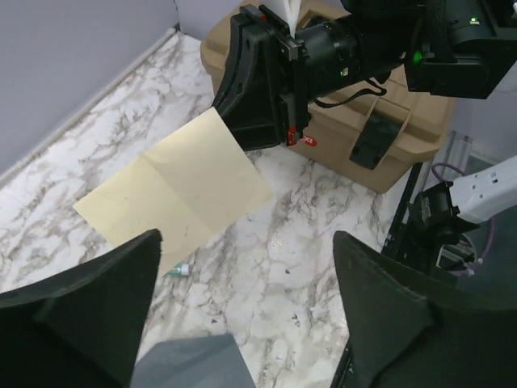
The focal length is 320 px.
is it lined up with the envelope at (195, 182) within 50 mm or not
No
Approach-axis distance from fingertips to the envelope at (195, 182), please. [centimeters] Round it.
Approximately 11 cm
